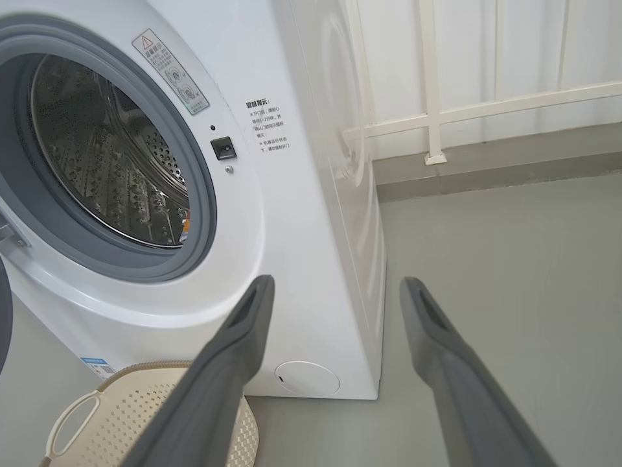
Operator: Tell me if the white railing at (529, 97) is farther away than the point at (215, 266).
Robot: yes
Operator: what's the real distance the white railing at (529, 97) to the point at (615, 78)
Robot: 24.0 cm
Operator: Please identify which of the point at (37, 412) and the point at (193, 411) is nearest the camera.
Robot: the point at (193, 411)
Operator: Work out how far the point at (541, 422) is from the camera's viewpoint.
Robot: 41.4 cm
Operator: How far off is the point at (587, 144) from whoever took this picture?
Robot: 90.1 cm
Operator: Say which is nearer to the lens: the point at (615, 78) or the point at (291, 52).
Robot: the point at (291, 52)
